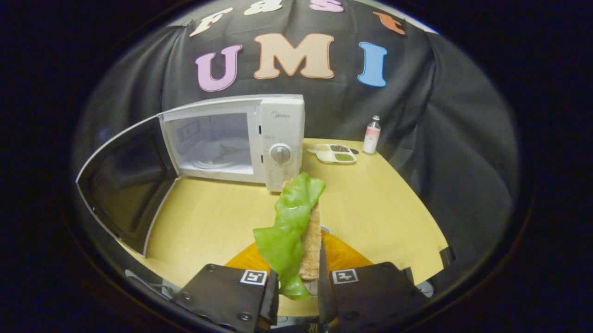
which nearer the spot at pixel (338, 260) vs the spot at pixel (353, 243): spot at pixel (338, 260)
the spot at pixel (260, 92) distance from viewpoint (centimetres): 57
viewer distance to the spot at pixel (268, 276) (centimetres): 7
depth of the spot at pixel (246, 181) (centimetres): 41
